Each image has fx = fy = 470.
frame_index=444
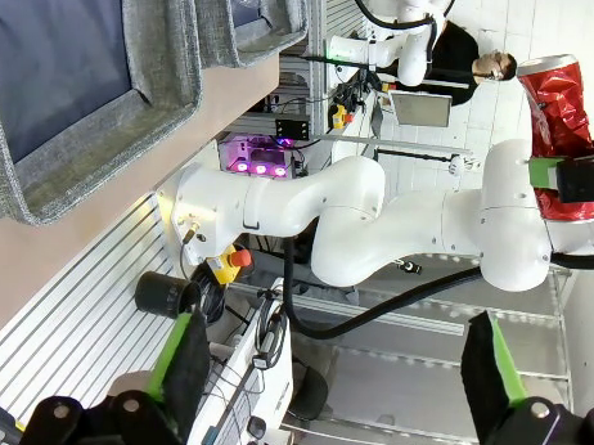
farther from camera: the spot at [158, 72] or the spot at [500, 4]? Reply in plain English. It's the spot at [500, 4].
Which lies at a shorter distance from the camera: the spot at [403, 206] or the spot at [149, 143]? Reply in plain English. Should be the spot at [149, 143].
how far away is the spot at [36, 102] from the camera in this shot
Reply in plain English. Depth: 38.0cm.
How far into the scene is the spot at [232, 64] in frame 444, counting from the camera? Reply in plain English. 60.0cm, roughly.
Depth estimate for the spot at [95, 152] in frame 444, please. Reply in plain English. It's about 45.7cm away.
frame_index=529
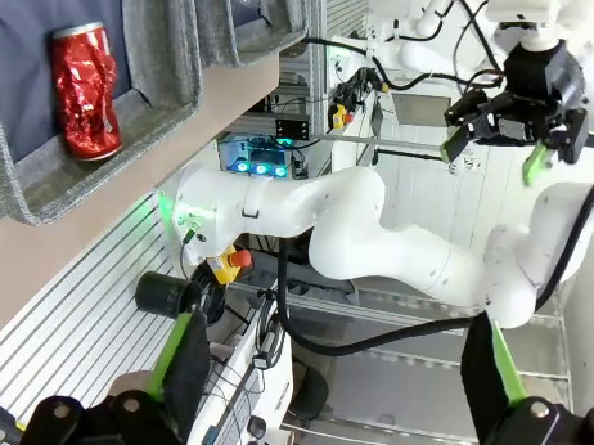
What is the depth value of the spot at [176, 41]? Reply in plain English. 49.6cm or so.
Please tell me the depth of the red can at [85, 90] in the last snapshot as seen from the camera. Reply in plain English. 39.3cm from the camera.
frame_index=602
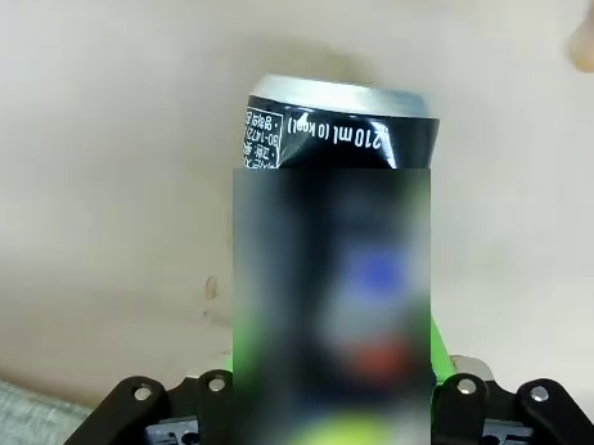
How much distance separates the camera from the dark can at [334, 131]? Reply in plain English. 10.9cm from the camera.
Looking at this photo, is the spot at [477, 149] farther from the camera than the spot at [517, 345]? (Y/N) N
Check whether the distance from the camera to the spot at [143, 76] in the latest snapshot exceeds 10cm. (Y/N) Y
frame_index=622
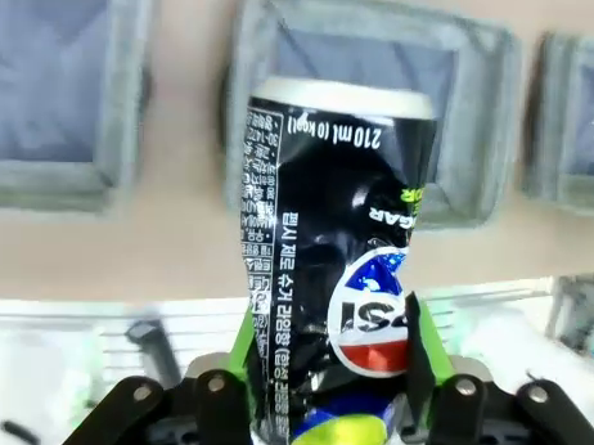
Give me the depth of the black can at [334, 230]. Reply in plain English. It's about 10.8cm away.
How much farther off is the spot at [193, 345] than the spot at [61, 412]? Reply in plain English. 12.6cm, approximately.
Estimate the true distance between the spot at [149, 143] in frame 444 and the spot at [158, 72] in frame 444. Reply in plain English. Looks like 11.7cm.
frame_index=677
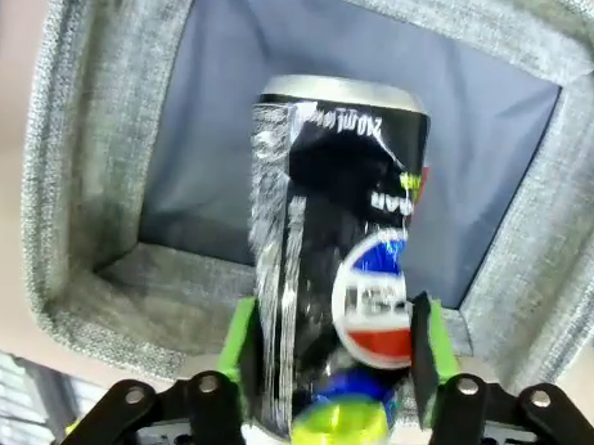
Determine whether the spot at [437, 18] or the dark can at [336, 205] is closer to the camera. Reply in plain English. The dark can at [336, 205], it seems.
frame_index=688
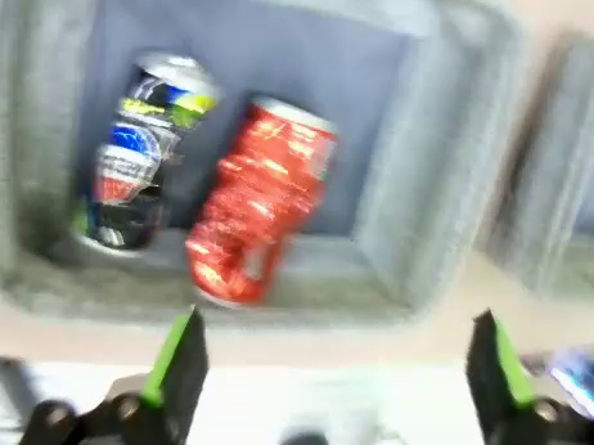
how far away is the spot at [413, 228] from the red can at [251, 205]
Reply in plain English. Approximately 12.5cm.
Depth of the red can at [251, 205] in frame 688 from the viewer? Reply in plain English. Depth: 27.0cm.
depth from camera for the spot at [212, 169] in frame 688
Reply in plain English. I'd estimate 30.4cm.
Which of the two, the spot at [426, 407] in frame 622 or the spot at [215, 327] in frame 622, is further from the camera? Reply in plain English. The farther one is the spot at [215, 327] in frame 622.
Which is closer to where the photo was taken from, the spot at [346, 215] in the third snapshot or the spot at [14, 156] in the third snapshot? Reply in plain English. I'd say the spot at [346, 215] in the third snapshot.
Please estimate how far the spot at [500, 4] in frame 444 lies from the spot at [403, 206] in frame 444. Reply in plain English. Just about 275.5cm.
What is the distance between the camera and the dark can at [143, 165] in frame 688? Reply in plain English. Around 24.8cm.
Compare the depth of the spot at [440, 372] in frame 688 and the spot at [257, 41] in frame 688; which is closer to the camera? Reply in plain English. Should be the spot at [257, 41] in frame 688.
